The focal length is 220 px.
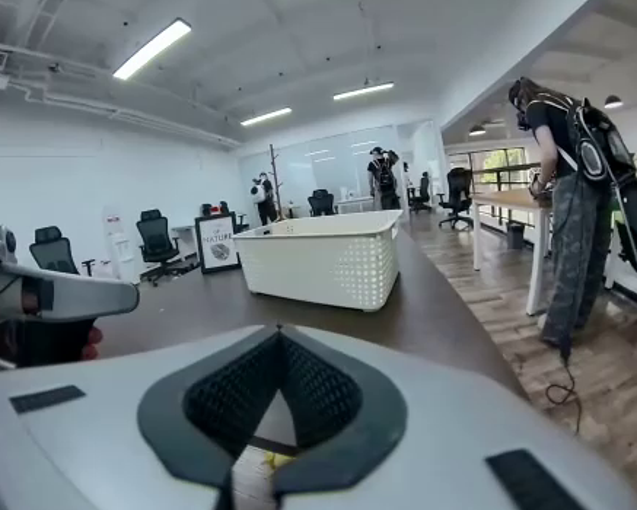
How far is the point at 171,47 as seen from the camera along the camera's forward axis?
6.631 feet

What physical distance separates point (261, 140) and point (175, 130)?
2.34m

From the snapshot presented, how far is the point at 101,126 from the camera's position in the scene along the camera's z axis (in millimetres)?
2124

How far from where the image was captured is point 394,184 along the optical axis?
3481 millimetres

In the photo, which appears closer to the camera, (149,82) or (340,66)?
(149,82)

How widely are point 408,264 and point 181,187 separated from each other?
15.337 ft

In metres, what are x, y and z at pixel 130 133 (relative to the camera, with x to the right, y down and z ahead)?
(-3.296, -2.084, 2.656)

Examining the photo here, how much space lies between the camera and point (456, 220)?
391.9cm

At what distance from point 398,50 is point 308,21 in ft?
6.53

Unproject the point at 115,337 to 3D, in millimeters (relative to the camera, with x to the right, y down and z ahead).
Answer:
(-397, 186, 330)

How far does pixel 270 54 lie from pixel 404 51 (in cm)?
267.3

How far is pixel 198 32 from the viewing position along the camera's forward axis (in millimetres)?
1955

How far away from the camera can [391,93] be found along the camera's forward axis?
4.24 m

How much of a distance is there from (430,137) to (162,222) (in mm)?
5766

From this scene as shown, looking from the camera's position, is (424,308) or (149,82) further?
(149,82)

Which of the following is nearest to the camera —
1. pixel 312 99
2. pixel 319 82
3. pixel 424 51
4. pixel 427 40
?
pixel 427 40

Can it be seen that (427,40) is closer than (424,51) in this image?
Yes

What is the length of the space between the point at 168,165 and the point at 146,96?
1.41 metres

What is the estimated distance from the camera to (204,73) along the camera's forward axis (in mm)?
2954

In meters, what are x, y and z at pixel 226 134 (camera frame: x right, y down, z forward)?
(-2.326, -3.090, 4.817)

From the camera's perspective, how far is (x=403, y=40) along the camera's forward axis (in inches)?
111.79

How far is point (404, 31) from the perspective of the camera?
2608 millimetres

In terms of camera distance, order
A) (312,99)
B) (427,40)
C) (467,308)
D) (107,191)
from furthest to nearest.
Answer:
(312,99) → (427,40) → (107,191) → (467,308)
